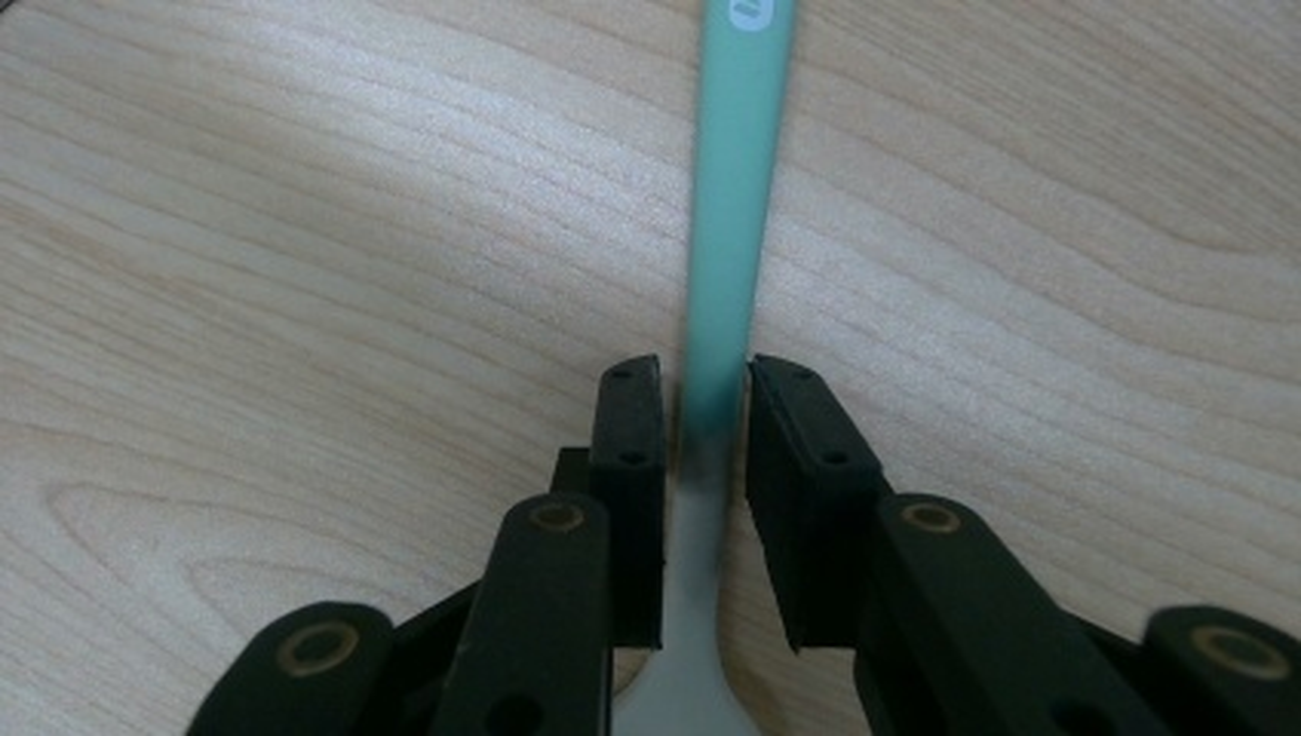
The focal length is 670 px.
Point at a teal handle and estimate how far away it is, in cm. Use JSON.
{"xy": [719, 323], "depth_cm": 9.8}
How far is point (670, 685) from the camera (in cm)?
9.8
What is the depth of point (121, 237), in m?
0.117
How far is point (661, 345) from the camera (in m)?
0.108
